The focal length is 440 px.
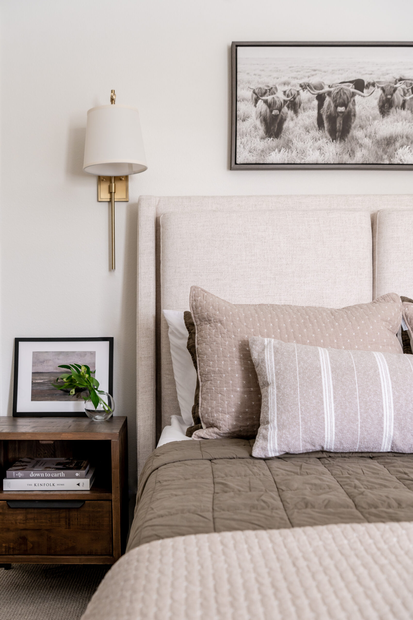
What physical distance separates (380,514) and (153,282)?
1167mm

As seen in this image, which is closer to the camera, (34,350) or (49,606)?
(49,606)

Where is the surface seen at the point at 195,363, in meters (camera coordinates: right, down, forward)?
(-0.04, 0.17, 1.40)

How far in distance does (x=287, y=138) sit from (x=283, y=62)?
0.31 metres

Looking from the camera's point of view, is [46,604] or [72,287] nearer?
[46,604]

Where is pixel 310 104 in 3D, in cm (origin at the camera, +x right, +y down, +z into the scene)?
(42, -84, 179)

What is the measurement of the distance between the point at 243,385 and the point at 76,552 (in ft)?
2.72

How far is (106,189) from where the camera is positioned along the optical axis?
5.95 feet

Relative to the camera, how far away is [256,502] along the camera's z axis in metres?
0.81

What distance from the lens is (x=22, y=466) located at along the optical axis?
1.55 metres

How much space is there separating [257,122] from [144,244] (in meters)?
0.69

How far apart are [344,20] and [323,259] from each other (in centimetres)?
102

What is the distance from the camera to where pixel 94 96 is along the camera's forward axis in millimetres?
1807

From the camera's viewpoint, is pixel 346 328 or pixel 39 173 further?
pixel 39 173

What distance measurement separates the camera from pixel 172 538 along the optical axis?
69 cm

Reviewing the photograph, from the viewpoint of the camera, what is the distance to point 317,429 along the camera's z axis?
3.47 ft

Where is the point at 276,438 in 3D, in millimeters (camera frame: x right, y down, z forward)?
(170, 311, 1061)

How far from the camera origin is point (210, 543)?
0.65 m

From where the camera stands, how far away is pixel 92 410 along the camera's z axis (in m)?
1.65

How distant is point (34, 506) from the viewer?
4.79ft

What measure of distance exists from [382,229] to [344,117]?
0.51 m
